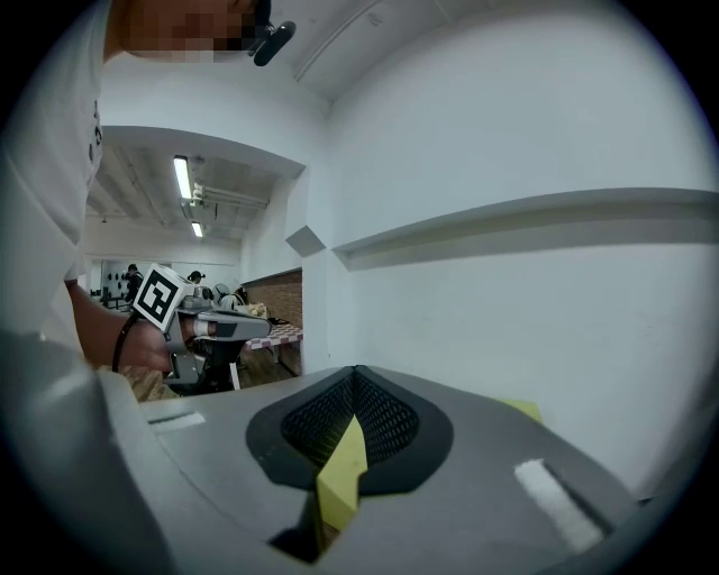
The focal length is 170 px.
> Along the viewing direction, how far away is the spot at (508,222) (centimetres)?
Roughly 53.2 centimetres.
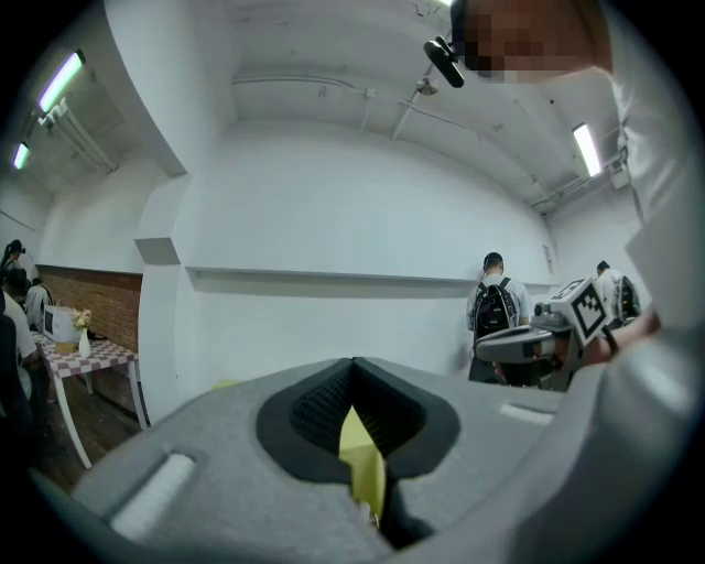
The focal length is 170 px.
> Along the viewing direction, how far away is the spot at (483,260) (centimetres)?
Roughly 142.0 centimetres.
